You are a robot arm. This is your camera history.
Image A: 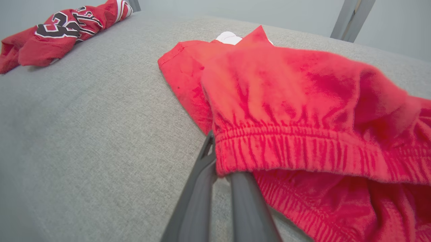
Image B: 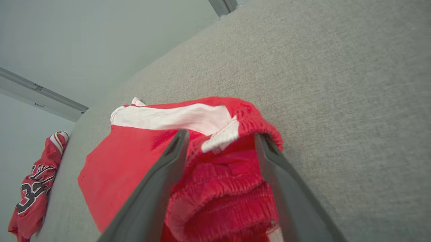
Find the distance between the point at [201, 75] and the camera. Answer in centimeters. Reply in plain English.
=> 23.6 cm from the camera.
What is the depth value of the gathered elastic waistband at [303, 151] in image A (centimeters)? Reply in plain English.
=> Depth: 7.8 cm.
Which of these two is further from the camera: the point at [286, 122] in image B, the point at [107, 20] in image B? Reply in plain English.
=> The point at [107, 20] in image B is deeper.
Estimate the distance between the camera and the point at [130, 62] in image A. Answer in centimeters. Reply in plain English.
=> 25.9 cm from the camera.
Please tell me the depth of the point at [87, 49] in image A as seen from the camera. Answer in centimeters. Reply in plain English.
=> The camera is 31.2 cm from the point at [87, 49] in image A.
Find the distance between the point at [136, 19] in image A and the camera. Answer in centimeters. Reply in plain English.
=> Close to 41.6 cm.
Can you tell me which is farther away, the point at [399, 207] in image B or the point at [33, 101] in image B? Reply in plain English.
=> The point at [33, 101] in image B, I'd say.
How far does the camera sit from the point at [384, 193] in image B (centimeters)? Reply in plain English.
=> The depth is 9.1 cm.
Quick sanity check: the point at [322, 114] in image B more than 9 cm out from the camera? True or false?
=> True.
